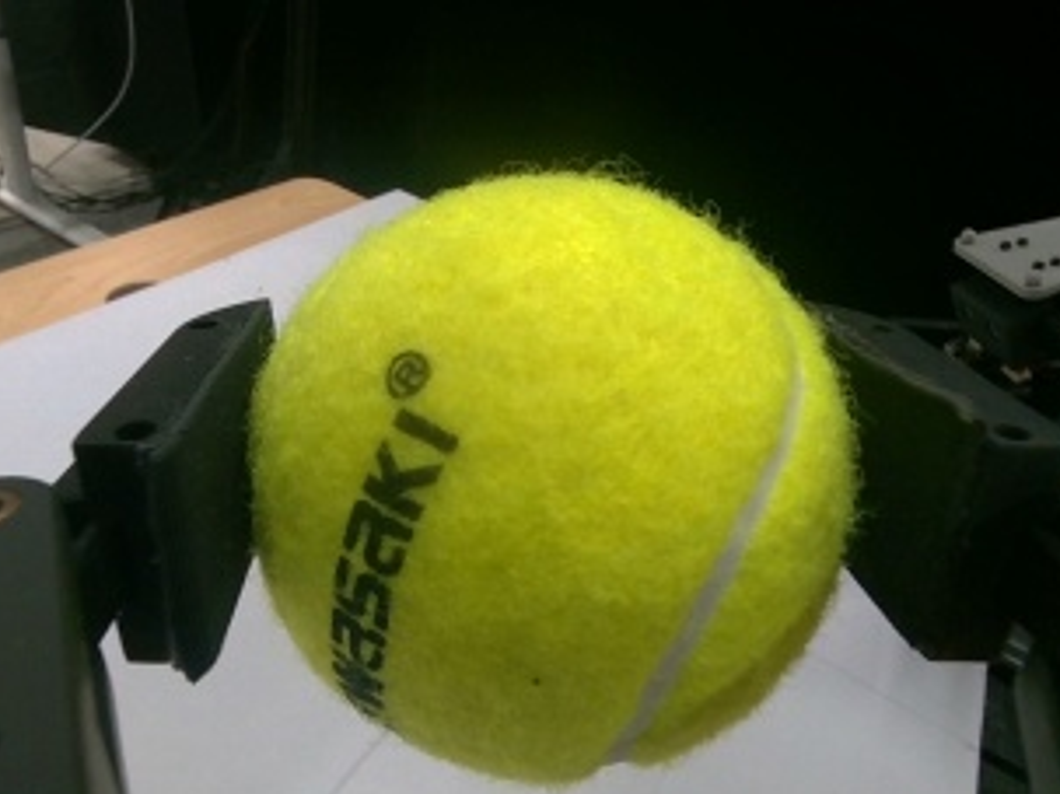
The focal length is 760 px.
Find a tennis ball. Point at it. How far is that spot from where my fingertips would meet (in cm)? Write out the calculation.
Where the fingertips would meet: at (515, 386), depth ~ 10.8 cm
Tennis ball: at (550, 431), depth ~ 6.9 cm
Ahead = object depth - fingertip depth = 6.9 - 10.8 = -3.9 cm
Right of the fingertips ~ 0.2 cm
Down from the fingertips ~ 0.6 cm
Distance = sqrt(ahead**2 + right**2 + down**2) = sqrt((-3.9)**2 + 0.2**2 + 0.6**2) = 4.0 cm
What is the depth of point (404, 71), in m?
1.461
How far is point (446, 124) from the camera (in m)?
1.478
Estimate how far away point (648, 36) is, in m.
1.108
